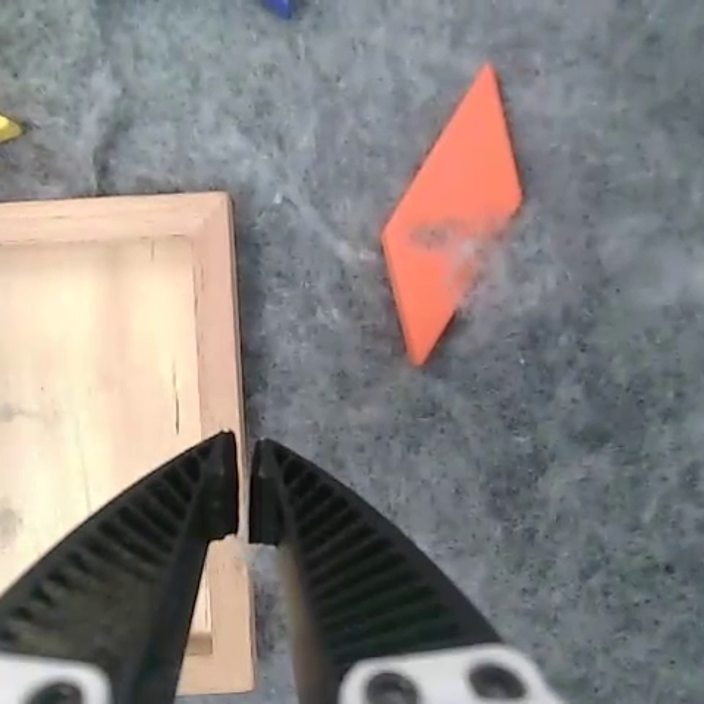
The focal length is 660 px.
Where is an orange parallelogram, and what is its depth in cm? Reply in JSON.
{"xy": [462, 197], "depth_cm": 16.3}
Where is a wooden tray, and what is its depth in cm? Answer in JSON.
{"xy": [13, 358], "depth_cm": 17.0}
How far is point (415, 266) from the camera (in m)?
0.165
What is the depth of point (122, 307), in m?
0.170
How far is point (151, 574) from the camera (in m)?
0.092
